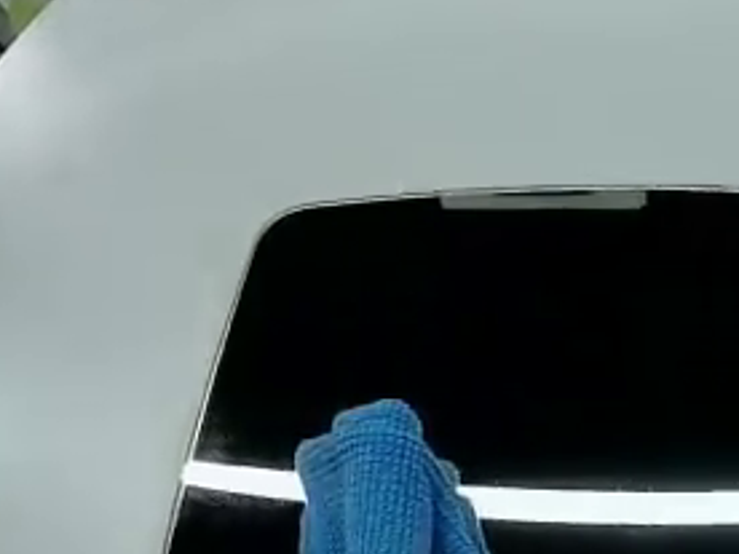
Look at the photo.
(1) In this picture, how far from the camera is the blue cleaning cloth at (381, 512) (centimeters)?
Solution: approximately 10.3 centimeters
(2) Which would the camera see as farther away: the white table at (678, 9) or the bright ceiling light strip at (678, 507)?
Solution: the white table
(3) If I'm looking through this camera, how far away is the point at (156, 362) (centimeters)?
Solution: approximately 20.3 centimeters
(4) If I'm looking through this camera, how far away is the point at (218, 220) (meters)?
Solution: approximately 0.238 meters
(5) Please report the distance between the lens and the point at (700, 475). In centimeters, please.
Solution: approximately 11.4 centimeters
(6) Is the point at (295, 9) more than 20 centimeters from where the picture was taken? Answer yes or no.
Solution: yes
